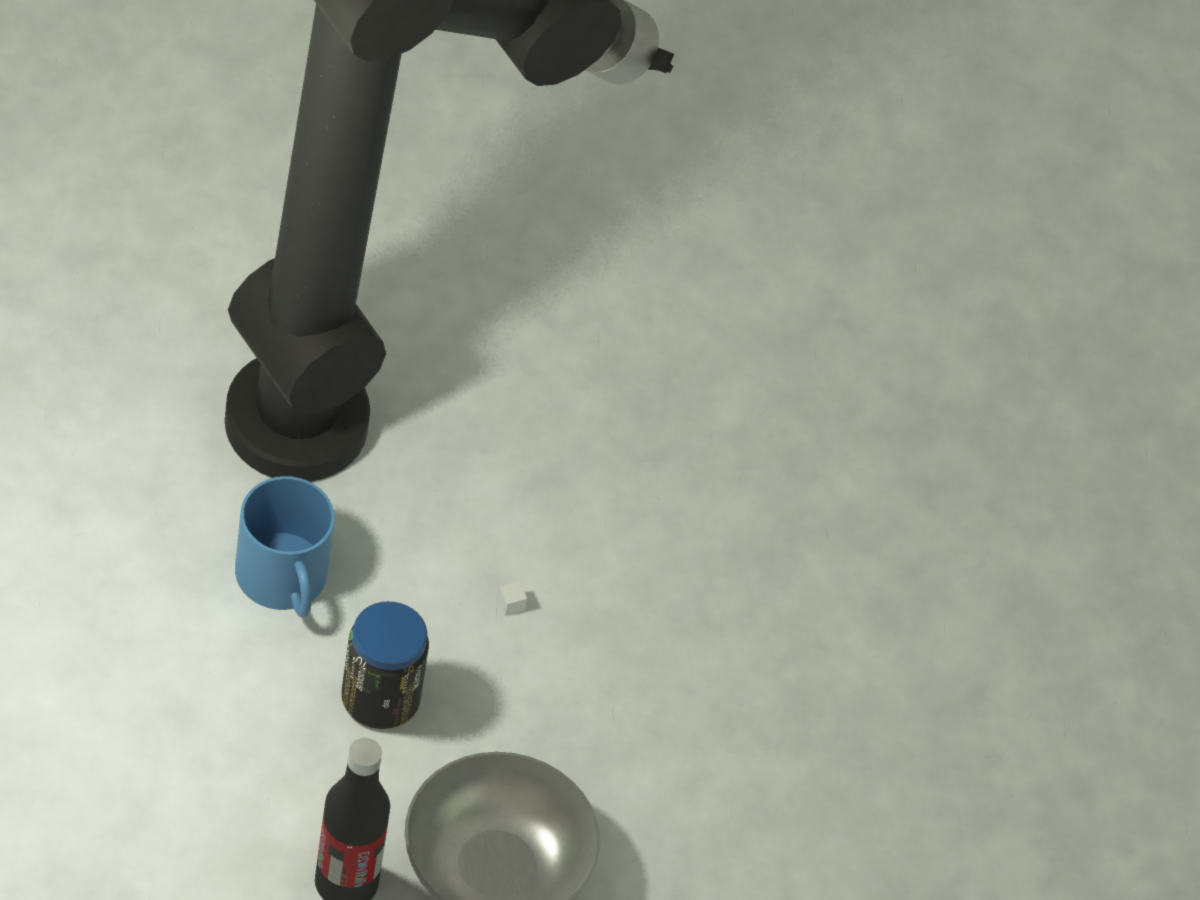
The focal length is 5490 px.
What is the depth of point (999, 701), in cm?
533.0
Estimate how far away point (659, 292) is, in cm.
556.6
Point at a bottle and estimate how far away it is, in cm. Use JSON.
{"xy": [354, 828], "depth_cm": 500.1}
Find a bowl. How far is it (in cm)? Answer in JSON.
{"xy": [501, 831], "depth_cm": 517.9}
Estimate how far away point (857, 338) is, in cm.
556.1
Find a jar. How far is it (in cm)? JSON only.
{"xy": [385, 665], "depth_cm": 514.0}
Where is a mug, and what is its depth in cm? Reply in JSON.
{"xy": [284, 544], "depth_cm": 533.6}
